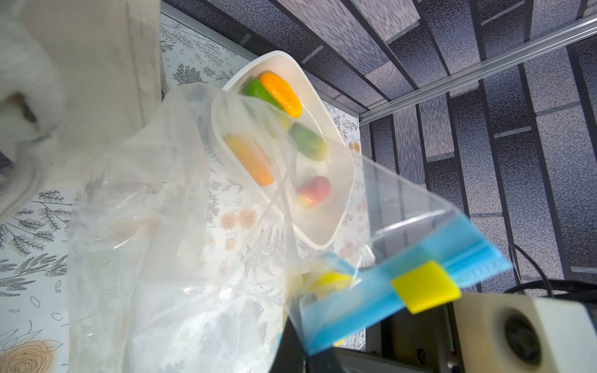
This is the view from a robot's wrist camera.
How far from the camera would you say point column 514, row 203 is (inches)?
21.9 in.
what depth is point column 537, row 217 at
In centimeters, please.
52.7 cm.
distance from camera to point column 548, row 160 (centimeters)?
52.1 cm.
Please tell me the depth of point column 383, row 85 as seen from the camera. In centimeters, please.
68.8 cm.
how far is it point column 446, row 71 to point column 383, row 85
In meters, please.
0.184 m.
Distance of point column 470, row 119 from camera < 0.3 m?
No.
